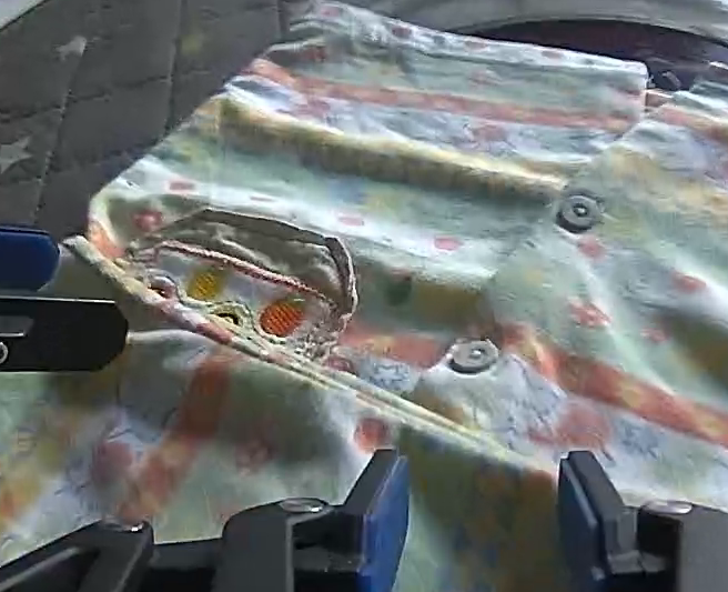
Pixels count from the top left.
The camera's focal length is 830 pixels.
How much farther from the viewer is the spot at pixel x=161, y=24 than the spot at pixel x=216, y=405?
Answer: 21.0 cm.
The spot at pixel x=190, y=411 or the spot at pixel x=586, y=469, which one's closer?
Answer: The spot at pixel x=586, y=469.
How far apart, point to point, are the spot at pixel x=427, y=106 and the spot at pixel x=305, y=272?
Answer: 10.5 cm.
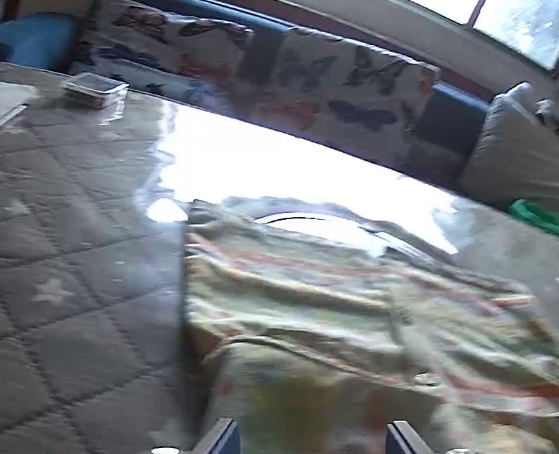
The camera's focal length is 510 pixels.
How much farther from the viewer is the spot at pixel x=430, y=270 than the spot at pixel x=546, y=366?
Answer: 9.5 cm.
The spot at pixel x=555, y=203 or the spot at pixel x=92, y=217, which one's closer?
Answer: The spot at pixel x=92, y=217.
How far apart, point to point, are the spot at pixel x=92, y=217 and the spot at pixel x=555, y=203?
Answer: 206.7 cm.
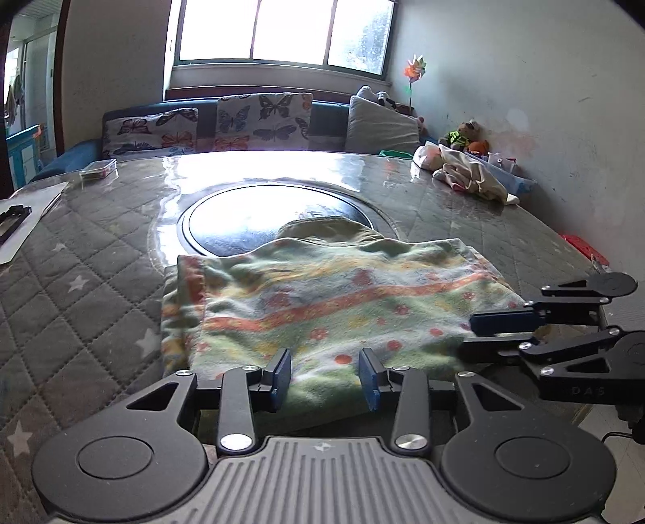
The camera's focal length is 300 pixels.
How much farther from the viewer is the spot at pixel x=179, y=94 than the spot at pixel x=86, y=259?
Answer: 138.4 cm.
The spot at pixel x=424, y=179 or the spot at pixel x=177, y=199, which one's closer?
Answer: The spot at pixel x=177, y=199.
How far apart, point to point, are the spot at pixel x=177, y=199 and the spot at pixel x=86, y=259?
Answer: 16.3 cm.
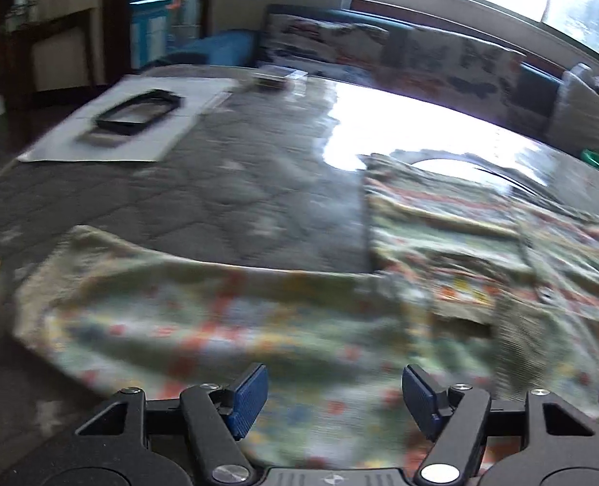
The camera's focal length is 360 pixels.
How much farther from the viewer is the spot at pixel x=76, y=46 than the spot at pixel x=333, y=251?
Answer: 169.5 cm.
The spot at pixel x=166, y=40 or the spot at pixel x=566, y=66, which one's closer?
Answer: The spot at pixel x=566, y=66.
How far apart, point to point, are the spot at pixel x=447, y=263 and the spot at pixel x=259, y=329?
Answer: 14.7 cm.
